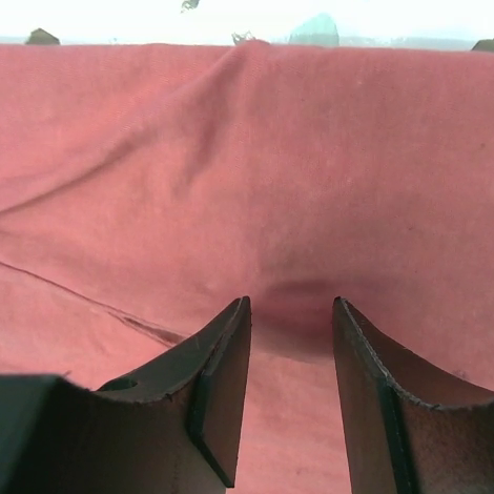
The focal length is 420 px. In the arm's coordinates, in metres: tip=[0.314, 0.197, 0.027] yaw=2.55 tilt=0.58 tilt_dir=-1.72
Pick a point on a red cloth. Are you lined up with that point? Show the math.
Red cloth: at (137, 186)
Going straight down, the gripper lands at: (302, 289)
Gap right in the image ≈ -0.067 m
Gap up in the image ≈ 0.038 m
Image right, in the arm's axes = (cos(yaw), sin(yaw)) = (cos(2.55), sin(2.55)) = (-0.830, 0.558)
Image up, in the arm's axes = (-sin(yaw), cos(yaw)) = (-0.558, -0.830)
Move = gap right × image right + gap up × image up = -0.067 × (-0.830, 0.558) + 0.038 × (-0.558, -0.830) = (0.034, -0.069) m
New position = tip + move = (0.314, 0.197) + (0.034, -0.069) = (0.348, 0.128) m
Distance to move = √(0.034² + (-0.069)²) = 0.077 m
Lined up (within 0.02 m)? 0.077 ≥ 0.02, so no
